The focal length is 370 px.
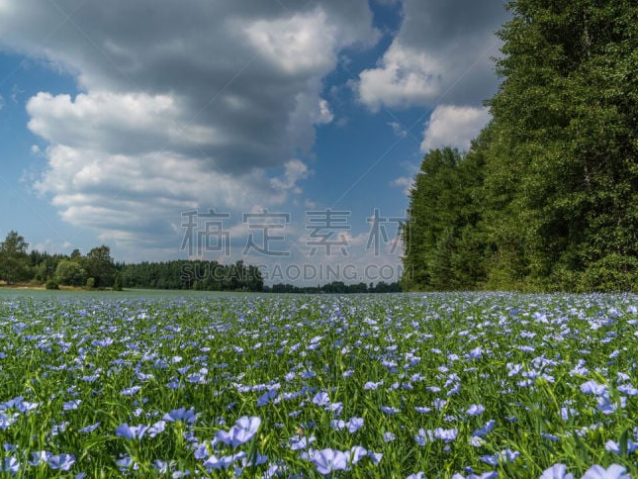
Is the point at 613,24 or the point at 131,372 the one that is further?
the point at 613,24

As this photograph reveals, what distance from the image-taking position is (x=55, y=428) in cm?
213

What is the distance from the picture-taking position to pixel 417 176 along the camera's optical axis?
4488 centimetres

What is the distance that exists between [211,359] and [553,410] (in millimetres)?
3467

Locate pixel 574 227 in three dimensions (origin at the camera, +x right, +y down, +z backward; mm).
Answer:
(12188, -564, -18387)

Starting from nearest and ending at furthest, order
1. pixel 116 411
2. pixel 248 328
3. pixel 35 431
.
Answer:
pixel 35 431
pixel 116 411
pixel 248 328

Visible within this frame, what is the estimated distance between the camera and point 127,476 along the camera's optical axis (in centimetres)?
172

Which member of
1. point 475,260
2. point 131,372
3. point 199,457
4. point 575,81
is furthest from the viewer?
point 475,260

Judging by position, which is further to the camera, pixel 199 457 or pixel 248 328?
pixel 248 328

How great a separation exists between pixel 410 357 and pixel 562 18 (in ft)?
67.0

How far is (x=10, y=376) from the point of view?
3.40 metres

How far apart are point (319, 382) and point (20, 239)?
3712 inches

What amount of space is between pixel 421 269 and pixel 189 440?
43.2 m

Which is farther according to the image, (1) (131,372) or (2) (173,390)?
(1) (131,372)

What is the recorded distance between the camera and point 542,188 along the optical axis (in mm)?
17515

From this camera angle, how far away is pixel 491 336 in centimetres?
526

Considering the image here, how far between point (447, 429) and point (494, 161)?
25394mm

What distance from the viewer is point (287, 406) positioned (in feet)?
9.36

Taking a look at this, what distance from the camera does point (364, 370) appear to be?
4.06m

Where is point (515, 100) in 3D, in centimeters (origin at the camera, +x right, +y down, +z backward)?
(976, -691, -1907)

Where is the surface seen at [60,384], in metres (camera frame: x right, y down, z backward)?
(-2.39, 1.34, -3.20)

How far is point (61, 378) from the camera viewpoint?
11.2ft

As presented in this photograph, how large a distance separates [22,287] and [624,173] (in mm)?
83986
